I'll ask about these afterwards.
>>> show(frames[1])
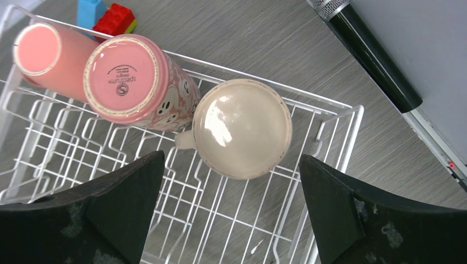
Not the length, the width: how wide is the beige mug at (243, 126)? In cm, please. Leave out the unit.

7.4

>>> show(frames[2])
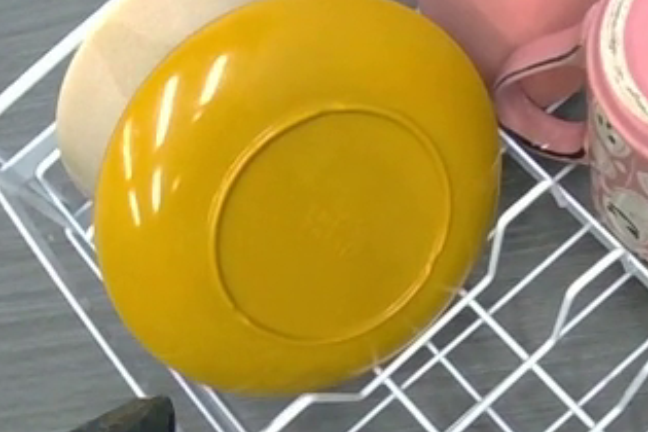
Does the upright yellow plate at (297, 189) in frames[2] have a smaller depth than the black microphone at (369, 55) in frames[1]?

yes

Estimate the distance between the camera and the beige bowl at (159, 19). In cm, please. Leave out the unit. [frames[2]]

27.4

